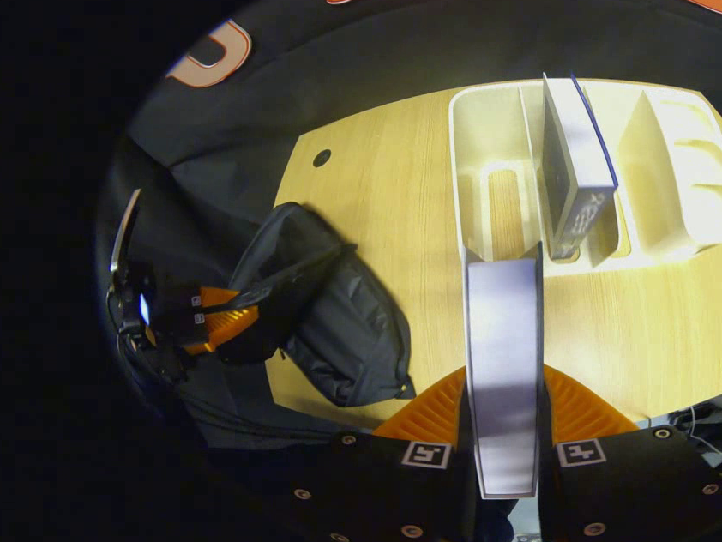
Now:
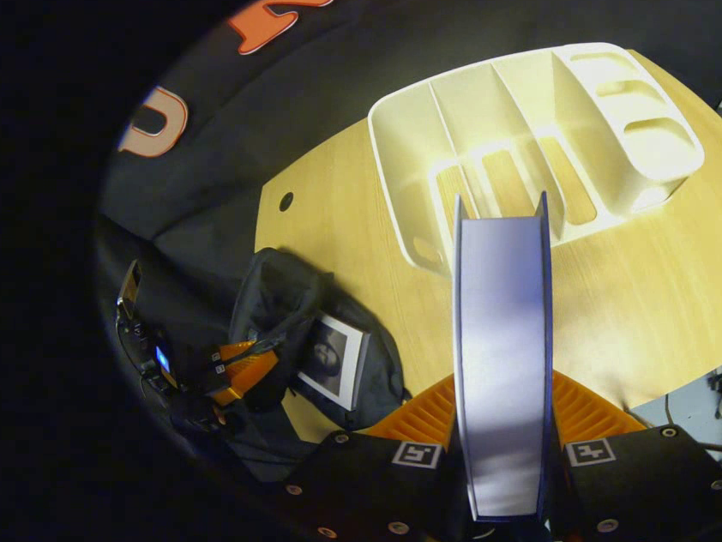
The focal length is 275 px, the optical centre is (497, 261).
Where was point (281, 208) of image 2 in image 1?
[315, 164]
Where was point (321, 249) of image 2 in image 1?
[348, 214]
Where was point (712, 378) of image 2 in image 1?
[674, 413]
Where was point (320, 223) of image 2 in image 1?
[353, 188]
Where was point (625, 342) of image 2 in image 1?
[621, 367]
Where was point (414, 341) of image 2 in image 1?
[430, 329]
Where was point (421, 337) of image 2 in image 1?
[435, 326]
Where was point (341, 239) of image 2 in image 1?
[375, 212]
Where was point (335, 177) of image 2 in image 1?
[381, 148]
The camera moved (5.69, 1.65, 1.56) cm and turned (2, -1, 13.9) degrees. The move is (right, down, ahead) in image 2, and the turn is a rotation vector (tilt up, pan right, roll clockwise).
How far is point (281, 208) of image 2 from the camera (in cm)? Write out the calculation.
Same point in image 1: (315, 164)
Lens distortion: too large to triangulate
Depth by eye ≈ 50.9 cm
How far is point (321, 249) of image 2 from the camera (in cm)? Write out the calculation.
Same point in image 1: (348, 214)
Lens distortion: too large to triangulate
Depth by eye ≈ 45.3 cm
